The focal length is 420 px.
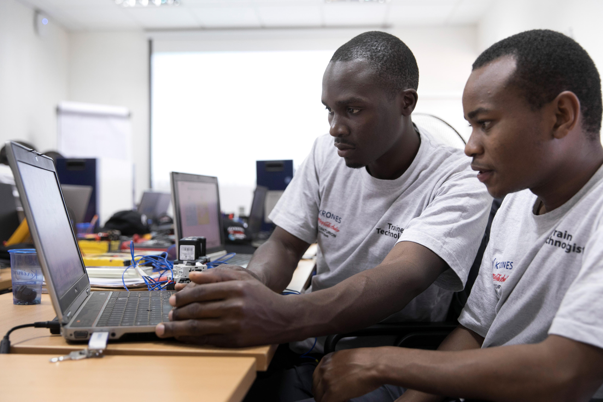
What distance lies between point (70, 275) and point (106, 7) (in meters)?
4.89

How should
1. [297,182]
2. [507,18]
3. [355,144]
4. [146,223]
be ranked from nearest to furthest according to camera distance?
1. [355,144]
2. [297,182]
3. [146,223]
4. [507,18]

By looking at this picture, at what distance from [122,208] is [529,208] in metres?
4.07

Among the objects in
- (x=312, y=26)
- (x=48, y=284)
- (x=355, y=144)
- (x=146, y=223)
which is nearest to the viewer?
(x=48, y=284)

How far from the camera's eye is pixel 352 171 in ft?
4.47

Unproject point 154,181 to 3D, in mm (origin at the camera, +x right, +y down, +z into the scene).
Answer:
(-1885, -256, 5438)

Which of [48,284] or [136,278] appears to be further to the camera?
[136,278]

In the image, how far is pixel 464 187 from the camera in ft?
3.55

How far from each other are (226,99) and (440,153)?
443 centimetres

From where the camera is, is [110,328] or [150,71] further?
[150,71]

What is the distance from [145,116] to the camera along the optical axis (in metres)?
5.41

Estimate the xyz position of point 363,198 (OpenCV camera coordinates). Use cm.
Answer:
(19, -1, 128)

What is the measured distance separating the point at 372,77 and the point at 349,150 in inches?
8.3

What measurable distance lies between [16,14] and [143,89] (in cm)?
146

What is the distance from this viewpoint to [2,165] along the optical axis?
9.75 ft

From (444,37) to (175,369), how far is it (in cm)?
540

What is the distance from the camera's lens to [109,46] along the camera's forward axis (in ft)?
17.9

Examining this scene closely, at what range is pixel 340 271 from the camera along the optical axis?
1.28 metres

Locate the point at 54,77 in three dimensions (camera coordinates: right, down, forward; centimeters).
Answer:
(-303, -151, 520)

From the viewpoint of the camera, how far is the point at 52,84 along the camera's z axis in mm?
5152

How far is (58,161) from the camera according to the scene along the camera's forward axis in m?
3.30

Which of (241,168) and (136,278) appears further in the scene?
(241,168)

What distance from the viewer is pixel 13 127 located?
448 centimetres
